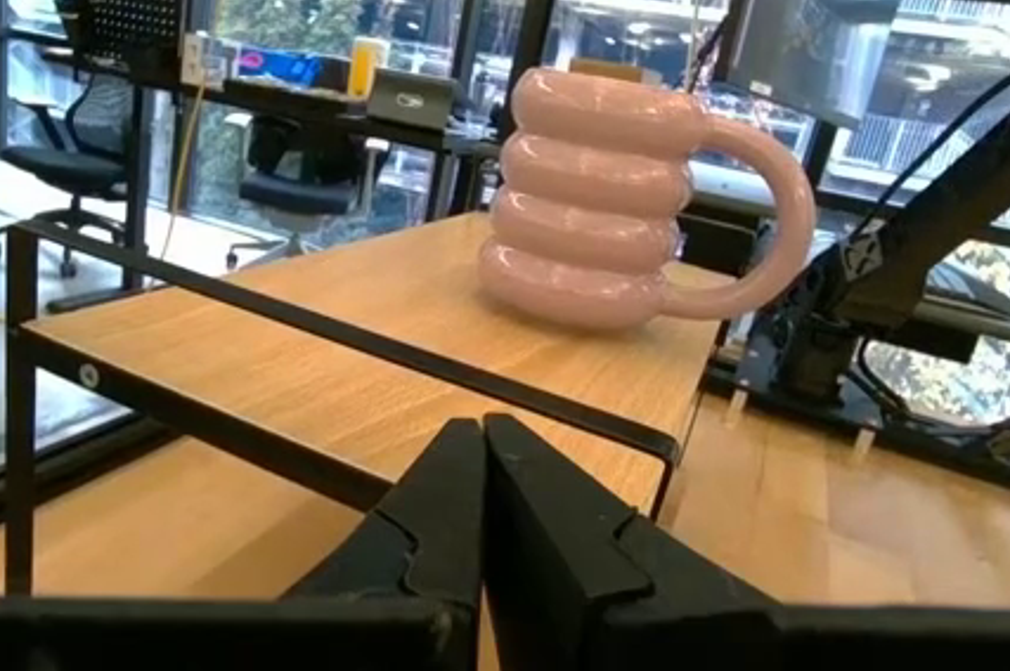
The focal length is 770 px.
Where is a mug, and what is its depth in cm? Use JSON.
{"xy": [597, 192], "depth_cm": 30.4}
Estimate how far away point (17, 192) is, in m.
3.29
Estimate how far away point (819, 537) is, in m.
0.50
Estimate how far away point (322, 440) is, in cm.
20.4
